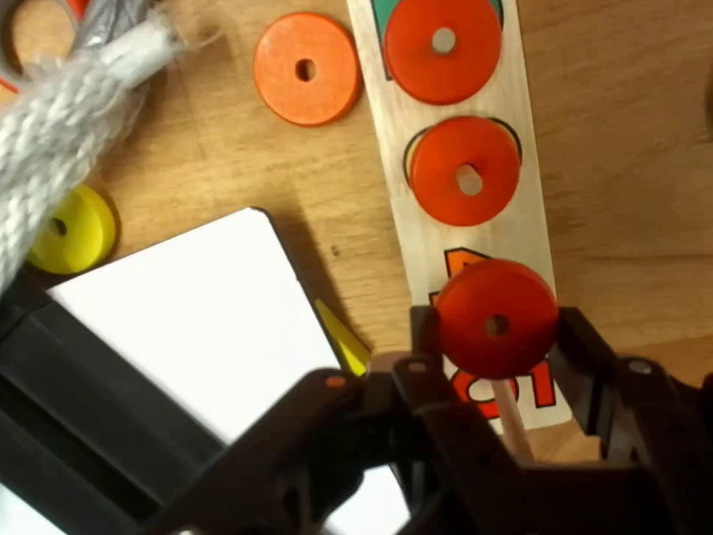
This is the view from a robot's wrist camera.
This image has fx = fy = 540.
Query: Tell me if the red-orange disc located at <497, 302> would slide into a 2 centimetres opening without touching the sides. Answer yes or no.
Result: no
Query: depth from camera for the loose orange disc located at <284, 71>
A rough figure will do. Write numbers in words.
Result: eighteen centimetres
Query: If you stretched a string from the worktop located at <664, 222> straight to the wooden peg rack located at <506, 241>, how long would it be? A rough figure will do. Write numbers in words.
Result: six centimetres
Query: From the camera's point of view, which is nearer: the red-orange disc located at <497, 302> or the worktop?
Result: the red-orange disc
